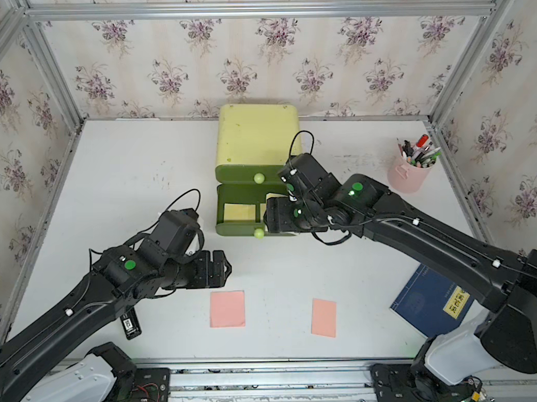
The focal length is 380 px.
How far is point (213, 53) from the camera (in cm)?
109.6
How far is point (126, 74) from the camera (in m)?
1.136
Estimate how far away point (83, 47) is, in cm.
105.8
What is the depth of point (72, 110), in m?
1.203
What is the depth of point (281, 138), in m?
0.888
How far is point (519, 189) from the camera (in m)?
0.939
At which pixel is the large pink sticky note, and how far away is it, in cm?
(227, 309), 84.7 cm
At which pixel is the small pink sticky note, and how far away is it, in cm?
(323, 310), 85.4 cm
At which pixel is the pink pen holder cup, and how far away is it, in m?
(403, 176), 0.998 m
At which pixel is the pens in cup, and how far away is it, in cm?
(422, 153), 101.5 cm
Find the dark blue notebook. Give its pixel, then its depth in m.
(422, 303), 0.847 m
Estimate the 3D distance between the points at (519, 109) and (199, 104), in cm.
87.9
